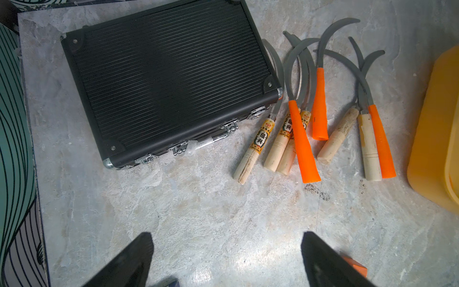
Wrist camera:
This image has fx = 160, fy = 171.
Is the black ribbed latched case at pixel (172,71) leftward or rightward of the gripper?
Pretty sure it's left.

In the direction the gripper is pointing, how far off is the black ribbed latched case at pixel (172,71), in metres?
The black ribbed latched case at pixel (172,71) is 0.211 m ahead.

